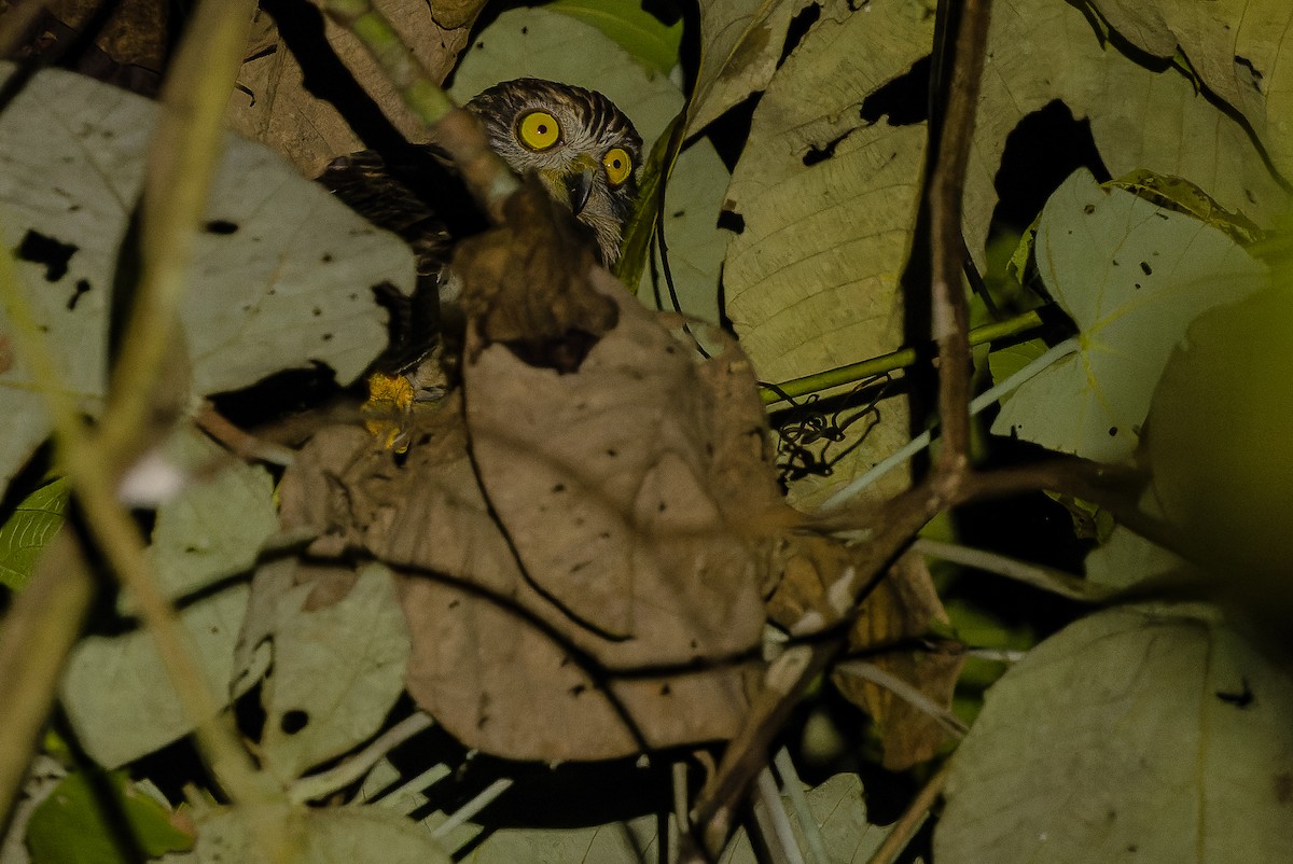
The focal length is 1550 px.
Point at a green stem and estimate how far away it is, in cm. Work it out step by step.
Position in the image: (888, 361)
Edge pixels: (762, 398), (1041, 320)
Size in pixels = √((1041 - 762)² + (398 - 320)²) = 290 px
True size ≈ 8.0 cm
Depth = focal length · true size / size in pixels = 1550 · 8.0 / 290 = 42.8 cm
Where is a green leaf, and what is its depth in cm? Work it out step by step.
Position in the image: (185, 566)
Edge pixels: (102, 765), (241, 464)
Size in pixels = √((241 - 102)² + (765 - 464)²) = 332 px
True size ≈ 7.7 cm
Depth = focal length · true size / size in pixels = 1550 · 7.7 / 332 = 35.9 cm
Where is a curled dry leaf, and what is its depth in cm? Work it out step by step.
Position in the image: (565, 519)
Edge pixels: (518, 205), (612, 755)
Size in pixels = √((612 - 518)² + (755 - 205)²) = 558 px
True size ≈ 13.0 cm
Depth = focal length · true size / size in pixels = 1550 · 13.0 / 558 = 36.1 cm
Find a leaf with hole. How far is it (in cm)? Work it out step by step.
Position in the image: (1118, 311)
Edge pixels: (1059, 449), (1159, 208)
Size in pixels = √((1159 - 1059)² + (449 - 208)²) = 261 px
True size ≈ 6.7 cm
Depth = focal length · true size / size in pixels = 1550 · 6.7 / 261 = 39.8 cm
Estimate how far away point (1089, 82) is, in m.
0.446
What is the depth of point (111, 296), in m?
0.361
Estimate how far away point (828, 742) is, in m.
0.425
